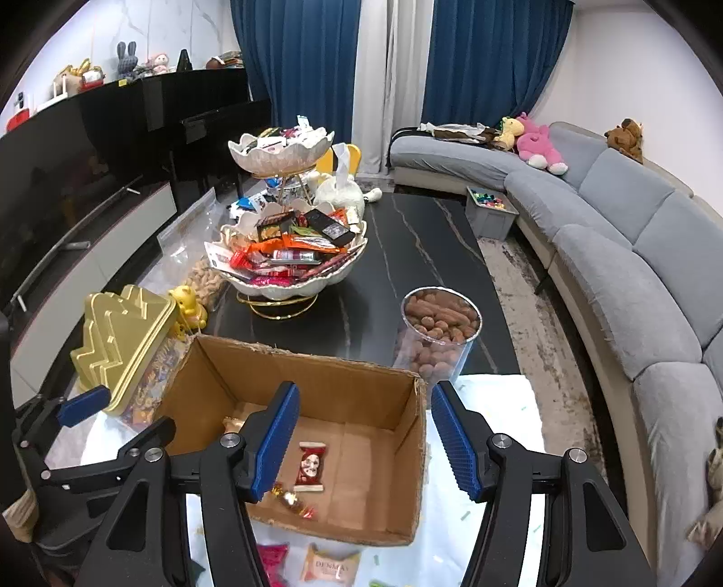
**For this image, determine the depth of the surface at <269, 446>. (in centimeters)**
8.2 centimeters

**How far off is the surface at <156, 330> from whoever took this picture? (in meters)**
0.313 meters

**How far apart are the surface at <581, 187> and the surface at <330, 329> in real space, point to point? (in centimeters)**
193.6 centimeters

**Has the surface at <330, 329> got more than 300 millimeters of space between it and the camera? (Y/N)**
Y

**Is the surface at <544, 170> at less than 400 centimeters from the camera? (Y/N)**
Y

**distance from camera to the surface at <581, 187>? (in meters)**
1.319 meters

